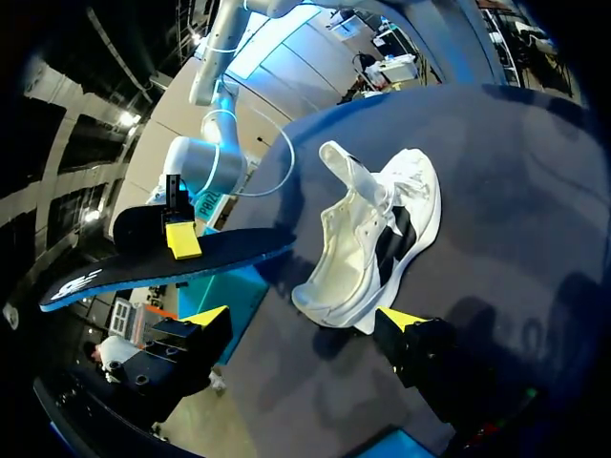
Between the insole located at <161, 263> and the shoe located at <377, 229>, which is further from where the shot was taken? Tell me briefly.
That's the shoe.
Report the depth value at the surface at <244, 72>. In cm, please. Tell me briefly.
The depth is 141.6 cm.
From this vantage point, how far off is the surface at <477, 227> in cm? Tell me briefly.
Close to 19.1 cm.
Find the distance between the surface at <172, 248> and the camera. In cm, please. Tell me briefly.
I'd estimate 13.4 cm.
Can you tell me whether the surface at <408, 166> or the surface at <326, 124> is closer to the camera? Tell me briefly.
The surface at <408, 166> sits closer.
